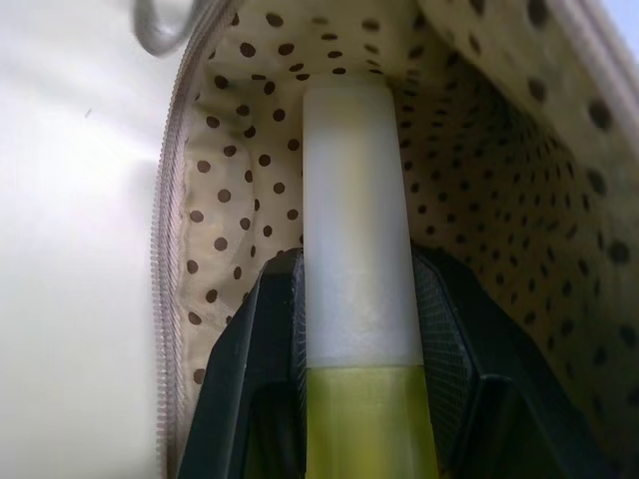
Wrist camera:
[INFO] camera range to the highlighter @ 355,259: 0.084 m
